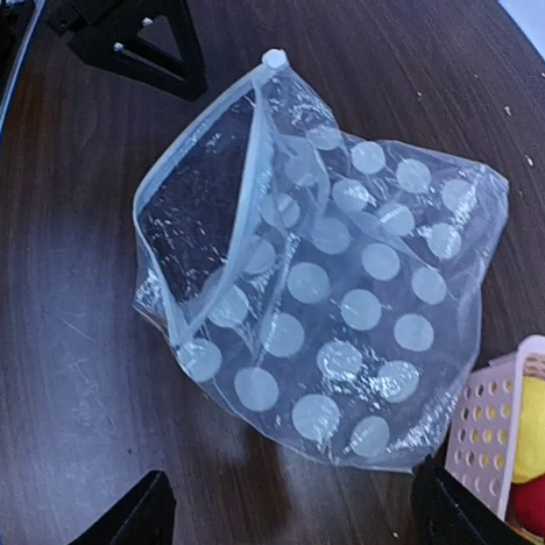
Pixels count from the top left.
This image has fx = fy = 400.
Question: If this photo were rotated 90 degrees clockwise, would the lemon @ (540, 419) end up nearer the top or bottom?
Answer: bottom

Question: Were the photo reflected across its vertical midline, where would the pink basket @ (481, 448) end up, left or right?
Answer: left

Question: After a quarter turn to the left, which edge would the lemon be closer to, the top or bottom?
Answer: top

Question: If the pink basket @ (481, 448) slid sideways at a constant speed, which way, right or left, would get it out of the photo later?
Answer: left

